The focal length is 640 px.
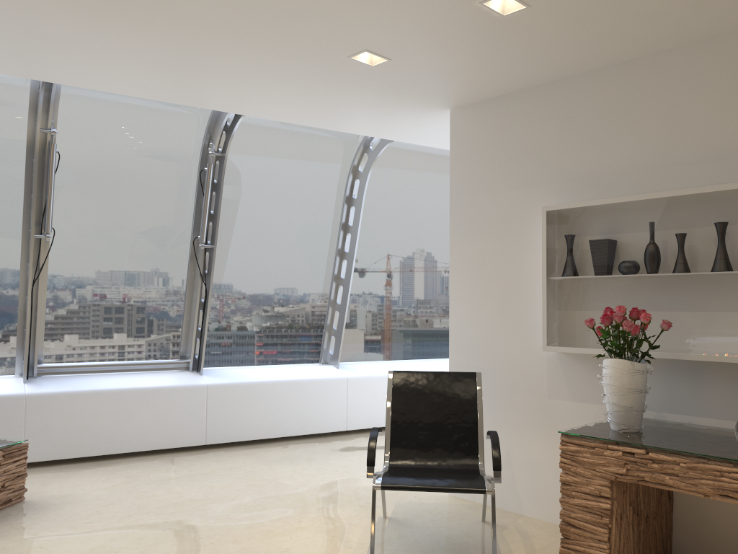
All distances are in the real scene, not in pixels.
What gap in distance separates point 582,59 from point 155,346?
468cm

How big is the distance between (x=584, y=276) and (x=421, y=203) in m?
3.80

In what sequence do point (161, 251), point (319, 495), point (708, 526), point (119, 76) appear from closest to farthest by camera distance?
point (708, 526) → point (119, 76) → point (319, 495) → point (161, 251)

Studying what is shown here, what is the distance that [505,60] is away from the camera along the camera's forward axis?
392 cm

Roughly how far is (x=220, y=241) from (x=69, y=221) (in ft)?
4.55

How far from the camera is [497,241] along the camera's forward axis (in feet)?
14.9

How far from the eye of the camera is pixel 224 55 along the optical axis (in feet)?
12.8

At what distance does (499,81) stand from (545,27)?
0.83 meters

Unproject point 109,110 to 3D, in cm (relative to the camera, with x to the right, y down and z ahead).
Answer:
(-223, -143, 550)

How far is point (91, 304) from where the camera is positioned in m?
5.96

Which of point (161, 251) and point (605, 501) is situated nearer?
point (605, 501)

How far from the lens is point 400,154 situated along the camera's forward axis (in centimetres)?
701

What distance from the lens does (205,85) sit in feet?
14.5

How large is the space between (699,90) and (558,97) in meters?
0.89

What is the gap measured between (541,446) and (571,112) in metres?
2.20

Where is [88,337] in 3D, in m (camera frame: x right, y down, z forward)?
(-2.65, 0.57, 6.02)

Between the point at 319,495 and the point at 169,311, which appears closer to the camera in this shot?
the point at 319,495

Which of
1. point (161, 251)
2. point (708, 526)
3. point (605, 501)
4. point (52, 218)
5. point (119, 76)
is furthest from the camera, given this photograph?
point (161, 251)

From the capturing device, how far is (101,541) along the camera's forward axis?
3734 mm

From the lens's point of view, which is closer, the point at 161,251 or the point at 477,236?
the point at 477,236

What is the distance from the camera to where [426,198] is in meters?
7.52

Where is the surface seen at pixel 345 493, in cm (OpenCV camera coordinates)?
(-17, 161, 474)

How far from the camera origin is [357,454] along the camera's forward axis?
6013 mm
